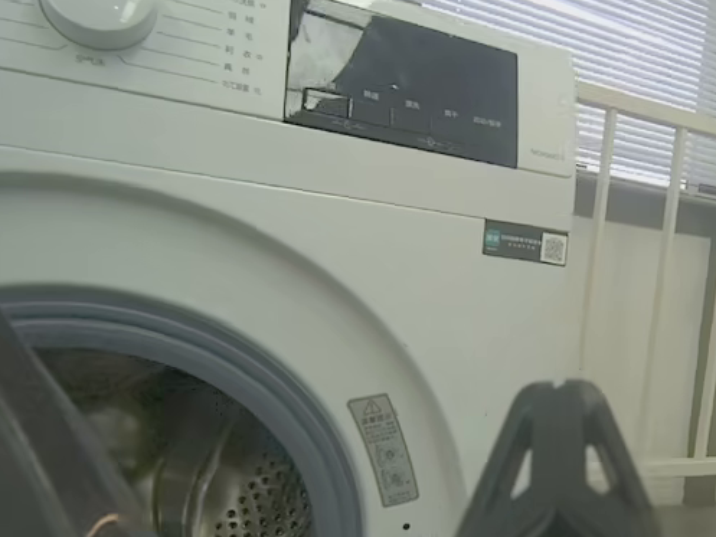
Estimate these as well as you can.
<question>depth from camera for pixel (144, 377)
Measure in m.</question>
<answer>0.458m.</answer>
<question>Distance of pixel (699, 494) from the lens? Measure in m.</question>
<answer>1.547m.</answer>
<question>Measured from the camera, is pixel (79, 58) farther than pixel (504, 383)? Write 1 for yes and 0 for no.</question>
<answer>0</answer>
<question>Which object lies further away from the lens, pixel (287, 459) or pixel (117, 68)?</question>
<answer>Pixel (287, 459).</answer>
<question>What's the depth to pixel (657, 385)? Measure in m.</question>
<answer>1.432m.</answer>
